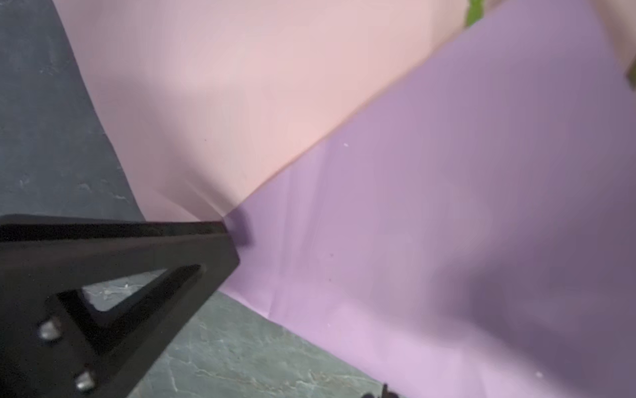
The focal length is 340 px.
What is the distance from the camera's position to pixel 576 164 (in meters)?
0.094

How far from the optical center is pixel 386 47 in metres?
0.120

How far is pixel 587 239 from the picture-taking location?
0.094 meters

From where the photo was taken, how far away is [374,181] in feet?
0.419

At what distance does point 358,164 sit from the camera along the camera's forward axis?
0.130 m

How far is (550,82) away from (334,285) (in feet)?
0.352

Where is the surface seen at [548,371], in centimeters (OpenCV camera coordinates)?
(8.2, 5.7, 10.5)

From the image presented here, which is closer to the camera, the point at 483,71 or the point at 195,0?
the point at 483,71

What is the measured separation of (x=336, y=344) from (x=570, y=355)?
0.094 m

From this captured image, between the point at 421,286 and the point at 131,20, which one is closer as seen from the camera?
the point at 421,286

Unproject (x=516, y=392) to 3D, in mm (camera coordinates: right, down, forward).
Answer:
(74, 68, 111)

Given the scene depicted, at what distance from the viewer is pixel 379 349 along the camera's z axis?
0.457 feet

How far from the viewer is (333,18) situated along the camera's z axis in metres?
0.129

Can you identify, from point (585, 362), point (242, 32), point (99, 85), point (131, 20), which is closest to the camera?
point (585, 362)

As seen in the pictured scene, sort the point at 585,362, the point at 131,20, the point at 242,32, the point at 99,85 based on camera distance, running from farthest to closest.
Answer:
the point at 99,85 > the point at 131,20 > the point at 242,32 > the point at 585,362

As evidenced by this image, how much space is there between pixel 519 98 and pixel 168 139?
162mm

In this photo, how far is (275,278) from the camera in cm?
16.4

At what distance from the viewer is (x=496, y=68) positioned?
0.334 ft

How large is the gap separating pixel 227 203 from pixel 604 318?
0.159 meters

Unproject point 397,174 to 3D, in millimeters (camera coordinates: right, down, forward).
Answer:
(30, -8, 123)

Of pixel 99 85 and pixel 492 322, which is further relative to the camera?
pixel 99 85

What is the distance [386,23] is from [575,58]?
0.062 metres

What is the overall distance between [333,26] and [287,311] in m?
0.117
